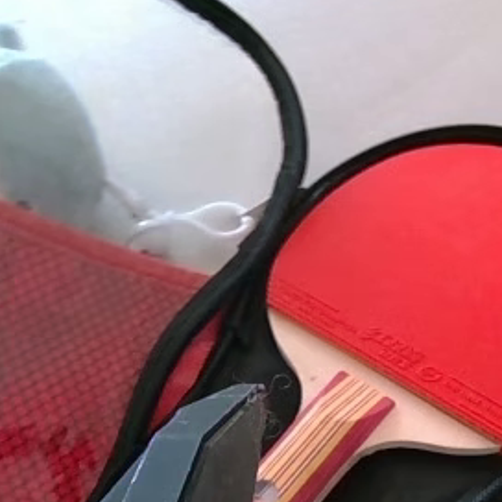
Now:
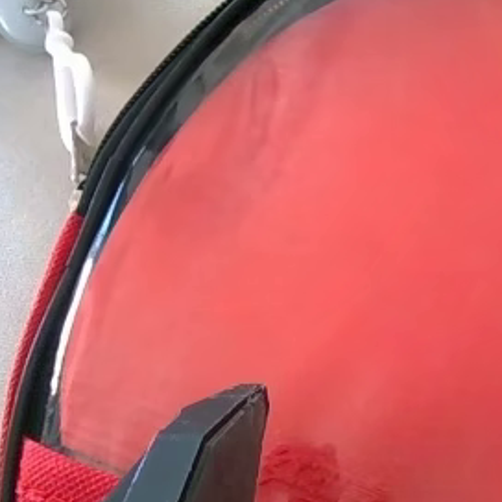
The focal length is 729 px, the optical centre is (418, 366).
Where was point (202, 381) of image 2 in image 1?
out of view
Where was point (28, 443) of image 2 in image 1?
out of view
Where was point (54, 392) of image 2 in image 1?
out of view
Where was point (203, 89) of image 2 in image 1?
hidden
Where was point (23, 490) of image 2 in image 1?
out of view
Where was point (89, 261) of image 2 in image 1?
out of view
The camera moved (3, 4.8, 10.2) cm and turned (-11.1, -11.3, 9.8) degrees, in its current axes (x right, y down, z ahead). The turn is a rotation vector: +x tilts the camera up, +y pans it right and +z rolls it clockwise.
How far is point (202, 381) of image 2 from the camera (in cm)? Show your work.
In image 1: out of view, so can't triangulate
Estimated depth ≈ 14.0 cm
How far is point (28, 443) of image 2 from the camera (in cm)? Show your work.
In image 1: out of view, so can't triangulate
Estimated depth ≈ 13.7 cm
